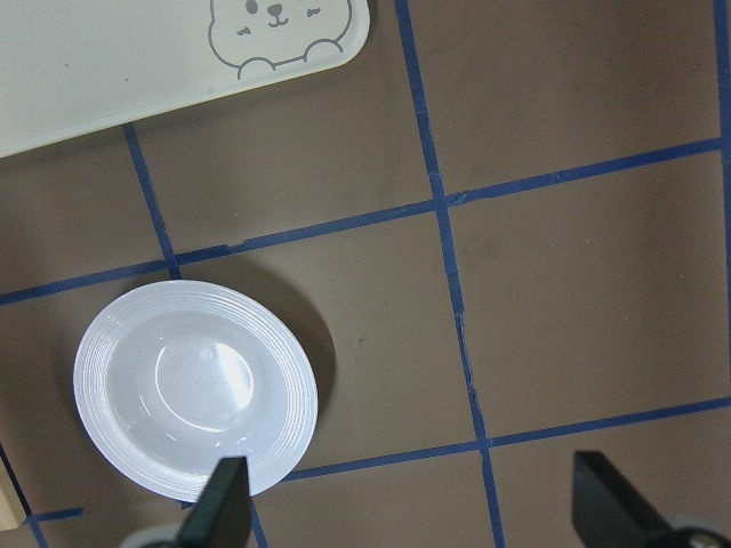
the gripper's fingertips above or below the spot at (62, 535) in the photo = above
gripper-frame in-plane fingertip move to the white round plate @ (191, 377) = 18.0 cm to the left, then 7.8 cm down
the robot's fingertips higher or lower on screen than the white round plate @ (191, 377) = lower
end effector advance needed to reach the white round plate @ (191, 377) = 33.5 cm
